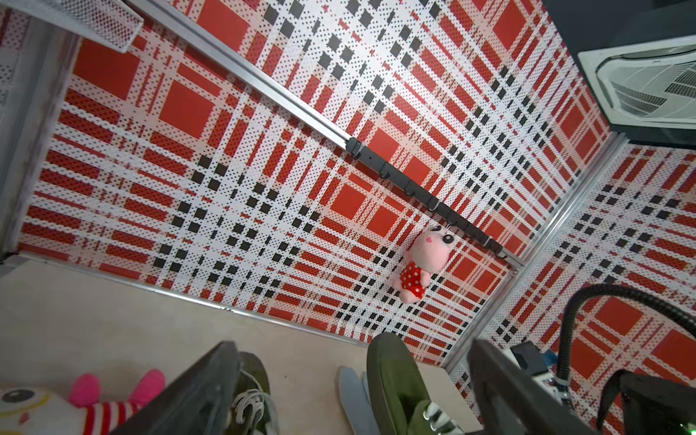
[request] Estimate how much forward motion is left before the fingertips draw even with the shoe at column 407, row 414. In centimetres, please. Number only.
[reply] 9.4
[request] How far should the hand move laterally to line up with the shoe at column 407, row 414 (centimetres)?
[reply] right 6.5
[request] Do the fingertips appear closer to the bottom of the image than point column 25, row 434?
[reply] no
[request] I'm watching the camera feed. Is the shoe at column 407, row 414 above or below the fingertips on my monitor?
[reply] below
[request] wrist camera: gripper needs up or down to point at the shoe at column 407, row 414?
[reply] down
